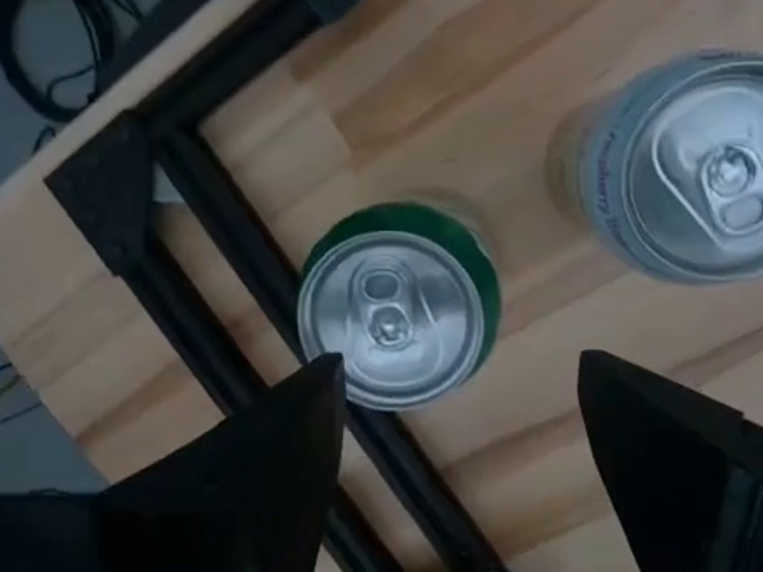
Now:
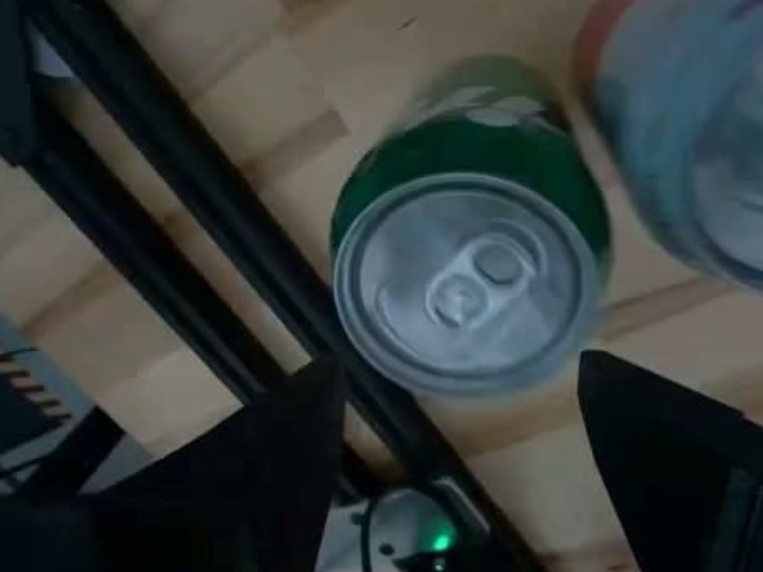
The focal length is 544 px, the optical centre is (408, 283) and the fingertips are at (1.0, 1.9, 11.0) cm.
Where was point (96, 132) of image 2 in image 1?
[186, 247]
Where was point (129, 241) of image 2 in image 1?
[202, 339]
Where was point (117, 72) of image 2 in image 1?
[218, 197]
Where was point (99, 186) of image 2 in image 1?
[183, 291]
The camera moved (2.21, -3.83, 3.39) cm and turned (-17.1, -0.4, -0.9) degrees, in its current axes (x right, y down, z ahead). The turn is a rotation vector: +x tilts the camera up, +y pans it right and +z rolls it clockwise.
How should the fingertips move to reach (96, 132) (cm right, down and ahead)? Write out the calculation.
Match in image 1: (186, 247)
Lens distortion: small
Without the rotation = (186, 247) rotated by (17.1, 0.4, 0.9) degrees = (177, 72)
Parallax in x = 177 - 96 = 81 px
Pixels from centre = 177 - 408 = -231 px
Depth = (focal length * move right - pixels from centre * move ahead) / parallax = (544 * 2.21 - (-231) * 3.39) / 81 = (1202.24 - (-783.09)) / 81 = 1985.33 / 81 = 24.5 cm
Right of the camera: about -14.3 cm
Down from the camera: about -6.8 cm
Offset = (right, down, depth) - fingertips = (-14.3, -6.8, 24.5) - (1.0, 1.9, 11.0) = (-15.3, -8.7, 13.5) cm
Between the fingers? no
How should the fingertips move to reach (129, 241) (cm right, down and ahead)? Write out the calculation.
Match in image 1: (202, 339)
Lens distortion: small
Without the rotation = (202, 339) rotated by (17.1, 0.4, 0.9) degrees = (204, 172)
Parallax in x = 204 - 129 = 75 px
Pixels from centre = 204 - 408 = -204 px
Depth = (focal length * move right - pixels from centre * move ahead) / parallax = (544 * 2.21 - (-204) * 3.39) / 75 = (1202.24 - (-691.56)) / 75 = 1893.8 / 75 = 25.3 cm
Right of the camera = (x - centre x) * depth / focal length = (129 - 408) * 25.3 / 544 = -13.0 cm
Down from the camera = (y - centre y) * depth / focal length = (241 - 283) * 25.3 / 544 = -2.0 cm
Offset = (right, down, depth) - fingertips = (-13.0, -2.0, 25.3) - (1.0, 1.9, 11.0) = (-14.0, -3.9, 14.3) cm
Between the fingers? no
